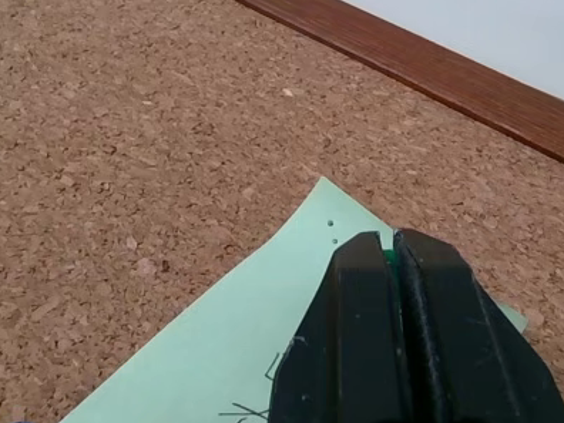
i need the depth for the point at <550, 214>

12.0cm

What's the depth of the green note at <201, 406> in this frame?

9.9cm

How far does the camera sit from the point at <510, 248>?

11.6cm

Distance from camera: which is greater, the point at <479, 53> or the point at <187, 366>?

the point at <479, 53>

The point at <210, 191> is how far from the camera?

12.7cm

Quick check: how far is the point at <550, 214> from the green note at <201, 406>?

8.4cm

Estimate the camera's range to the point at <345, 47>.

15.4cm

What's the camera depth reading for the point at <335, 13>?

16.3cm

